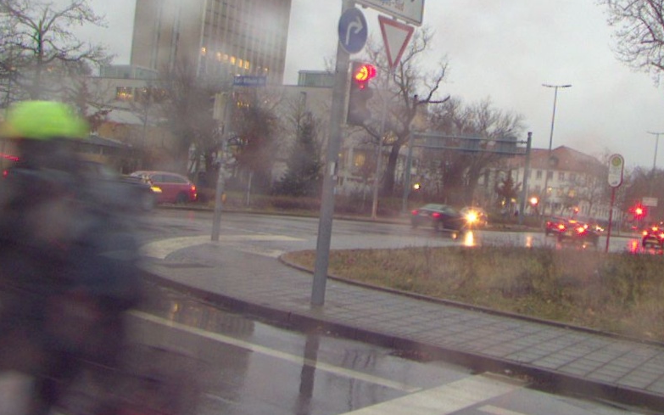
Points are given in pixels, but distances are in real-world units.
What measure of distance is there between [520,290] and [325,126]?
4.48m

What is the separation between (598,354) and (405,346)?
2339 millimetres

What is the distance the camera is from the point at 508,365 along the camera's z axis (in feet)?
28.7

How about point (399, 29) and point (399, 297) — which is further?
point (399, 297)

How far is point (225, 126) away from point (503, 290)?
24.4 feet

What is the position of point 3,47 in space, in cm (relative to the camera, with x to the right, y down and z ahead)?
(-2033, -956, 5261)

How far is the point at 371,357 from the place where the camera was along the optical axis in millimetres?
8577

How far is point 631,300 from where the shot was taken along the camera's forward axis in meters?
13.3

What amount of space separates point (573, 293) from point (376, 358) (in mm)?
5768

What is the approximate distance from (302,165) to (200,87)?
44.4ft

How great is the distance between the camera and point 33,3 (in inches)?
2210

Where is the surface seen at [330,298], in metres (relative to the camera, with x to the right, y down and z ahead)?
(-0.01, 1.22, 11.78)

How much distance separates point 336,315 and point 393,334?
3.63 feet

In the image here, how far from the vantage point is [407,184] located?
241 feet

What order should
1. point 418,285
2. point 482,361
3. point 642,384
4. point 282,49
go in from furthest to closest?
point 418,285 → point 282,49 → point 482,361 → point 642,384

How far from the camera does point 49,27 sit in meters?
56.1

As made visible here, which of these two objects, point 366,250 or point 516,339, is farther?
point 366,250

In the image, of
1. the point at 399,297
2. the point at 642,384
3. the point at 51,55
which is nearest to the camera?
the point at 642,384

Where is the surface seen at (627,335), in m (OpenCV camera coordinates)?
(3.89, 1.62, 10.90)

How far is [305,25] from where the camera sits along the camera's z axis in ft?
36.7

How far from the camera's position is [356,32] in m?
11.1

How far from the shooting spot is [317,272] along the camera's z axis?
14159mm

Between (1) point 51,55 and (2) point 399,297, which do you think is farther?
(1) point 51,55
